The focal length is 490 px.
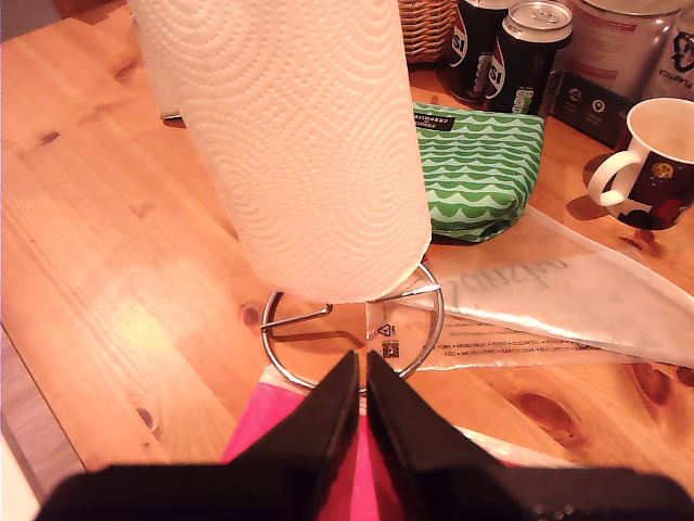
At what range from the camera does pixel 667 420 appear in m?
0.319

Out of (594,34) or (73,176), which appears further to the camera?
(73,176)

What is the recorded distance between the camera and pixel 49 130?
0.537 m

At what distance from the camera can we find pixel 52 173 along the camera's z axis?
493mm

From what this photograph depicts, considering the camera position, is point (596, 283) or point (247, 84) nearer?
point (247, 84)

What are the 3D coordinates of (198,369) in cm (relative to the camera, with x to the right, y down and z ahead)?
(-11.1, 7.6, 35.1)

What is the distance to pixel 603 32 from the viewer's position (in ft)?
1.432

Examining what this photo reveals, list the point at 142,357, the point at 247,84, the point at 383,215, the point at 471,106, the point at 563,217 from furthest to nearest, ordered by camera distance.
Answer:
the point at 471,106 → the point at 563,217 → the point at 142,357 → the point at 383,215 → the point at 247,84

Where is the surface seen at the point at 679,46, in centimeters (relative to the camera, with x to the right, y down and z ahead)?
(26.5, -17.7, 39.9)

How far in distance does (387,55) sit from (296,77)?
0.122ft

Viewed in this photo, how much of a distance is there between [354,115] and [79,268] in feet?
1.075

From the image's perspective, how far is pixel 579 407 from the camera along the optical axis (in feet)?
1.070

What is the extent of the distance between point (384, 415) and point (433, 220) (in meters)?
0.310

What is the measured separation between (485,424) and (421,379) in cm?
5.0

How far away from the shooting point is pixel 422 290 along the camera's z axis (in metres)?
0.385

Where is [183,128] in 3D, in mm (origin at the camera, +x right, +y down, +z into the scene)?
(-184, -145, 532)

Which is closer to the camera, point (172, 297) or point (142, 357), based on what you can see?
point (142, 357)

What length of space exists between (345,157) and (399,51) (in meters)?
0.046

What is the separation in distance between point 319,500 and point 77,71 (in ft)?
2.272

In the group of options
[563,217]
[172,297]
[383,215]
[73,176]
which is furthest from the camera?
[73,176]

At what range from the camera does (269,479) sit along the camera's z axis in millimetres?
56

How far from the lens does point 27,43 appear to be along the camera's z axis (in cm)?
66.5

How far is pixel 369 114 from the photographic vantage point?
7.56 inches
